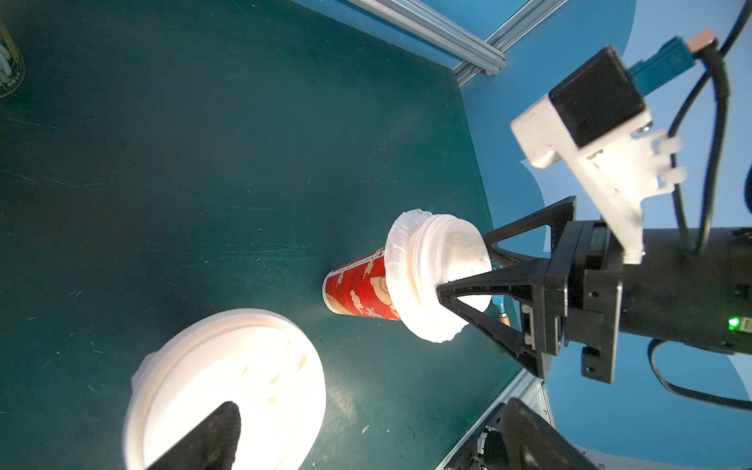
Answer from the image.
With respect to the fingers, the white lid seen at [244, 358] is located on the left.
